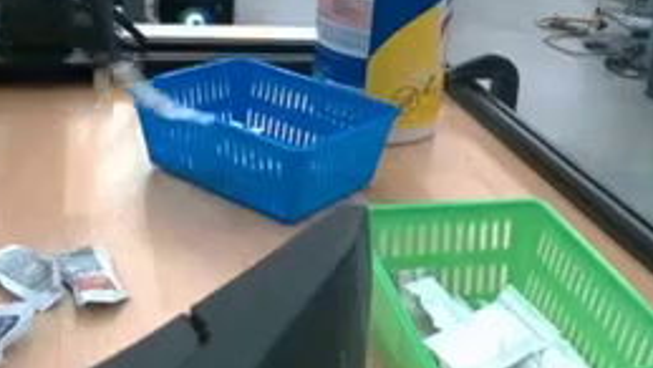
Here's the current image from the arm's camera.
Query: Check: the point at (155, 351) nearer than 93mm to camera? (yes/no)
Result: Yes
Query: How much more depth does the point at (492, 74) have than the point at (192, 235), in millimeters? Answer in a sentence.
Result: The point at (492, 74) sits deeper in the scene than the point at (192, 235), by 258mm.
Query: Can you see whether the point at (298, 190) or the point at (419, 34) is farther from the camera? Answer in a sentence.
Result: Comparing the point at (298, 190) with the point at (419, 34), the object at greater depth is the point at (419, 34).
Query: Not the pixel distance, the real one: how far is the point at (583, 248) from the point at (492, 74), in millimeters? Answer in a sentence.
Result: The point at (492, 74) lies at a distance from the point at (583, 248) of about 405mm.
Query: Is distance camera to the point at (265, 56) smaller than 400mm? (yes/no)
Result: No
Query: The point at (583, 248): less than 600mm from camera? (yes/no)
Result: Yes
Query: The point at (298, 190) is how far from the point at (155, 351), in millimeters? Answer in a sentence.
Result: Measured point to point, the point at (155, 351) and the point at (298, 190) are 453mm apart.
